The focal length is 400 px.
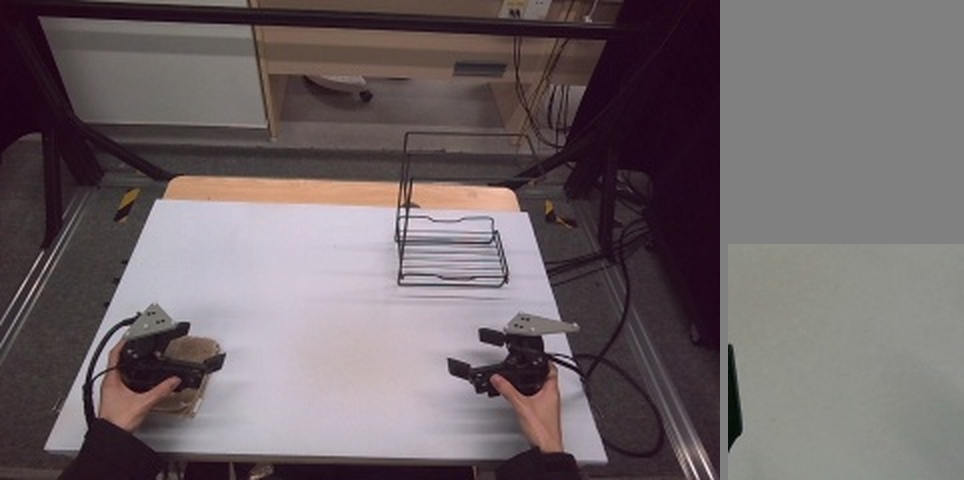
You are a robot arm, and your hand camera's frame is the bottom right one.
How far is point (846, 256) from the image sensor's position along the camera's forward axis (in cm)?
22.8

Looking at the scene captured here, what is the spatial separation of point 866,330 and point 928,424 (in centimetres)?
5.9

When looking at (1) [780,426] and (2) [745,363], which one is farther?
(2) [745,363]

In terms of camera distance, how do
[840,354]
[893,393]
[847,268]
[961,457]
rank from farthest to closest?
1. [847,268]
2. [840,354]
3. [893,393]
4. [961,457]

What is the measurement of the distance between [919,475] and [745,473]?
0.072 m

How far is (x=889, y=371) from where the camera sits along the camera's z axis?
0.171 metres

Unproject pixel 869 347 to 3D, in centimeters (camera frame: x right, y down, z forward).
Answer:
(1.1, -0.7, 18.2)

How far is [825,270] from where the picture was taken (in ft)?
0.744

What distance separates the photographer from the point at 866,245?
0.746ft

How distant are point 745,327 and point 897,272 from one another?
0.088 metres

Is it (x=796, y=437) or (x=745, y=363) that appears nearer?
(x=796, y=437)

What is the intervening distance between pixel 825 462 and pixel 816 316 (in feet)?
0.262

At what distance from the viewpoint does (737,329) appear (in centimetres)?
22.5

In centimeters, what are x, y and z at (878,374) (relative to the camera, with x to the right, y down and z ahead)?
(1.5, 0.5, 17.1)

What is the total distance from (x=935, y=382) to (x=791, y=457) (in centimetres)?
6.5

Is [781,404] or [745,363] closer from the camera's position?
[781,404]

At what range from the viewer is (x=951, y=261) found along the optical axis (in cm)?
19.4

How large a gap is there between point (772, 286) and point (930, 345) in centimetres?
10.9

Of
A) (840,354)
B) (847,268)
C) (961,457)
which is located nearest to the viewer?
(961,457)

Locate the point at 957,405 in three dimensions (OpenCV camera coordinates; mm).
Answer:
(43, 17, 149)

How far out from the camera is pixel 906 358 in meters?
0.171

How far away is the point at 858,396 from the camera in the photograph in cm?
16.9

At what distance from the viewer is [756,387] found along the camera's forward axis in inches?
7.63
